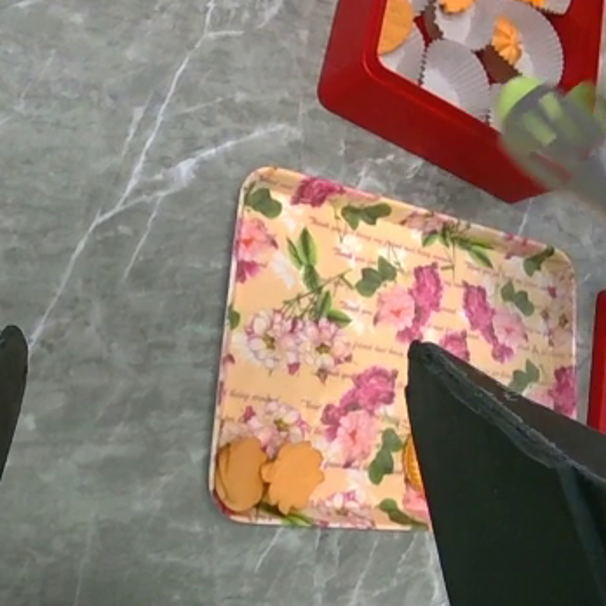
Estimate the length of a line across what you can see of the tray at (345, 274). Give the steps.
Real size ~ 21.4 cm
Opposite edges: (382, 528), (417, 209)
Size in pixels = sqrt((417 - 382)**2 + (528 - 209)**2) = 321 px
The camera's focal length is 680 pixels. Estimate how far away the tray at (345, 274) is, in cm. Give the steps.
Distance from the camera = focal length * real size / size in pixels = 680 * 21.4 / 321 = 45.3 cm
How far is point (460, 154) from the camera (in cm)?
48.5
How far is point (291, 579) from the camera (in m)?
0.407
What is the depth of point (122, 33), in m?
0.416
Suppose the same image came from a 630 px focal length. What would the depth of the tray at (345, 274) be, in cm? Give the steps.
Distance from the camera = focal length * real size / size in pixels = 630 * 21.4 / 321 = 42.0 cm
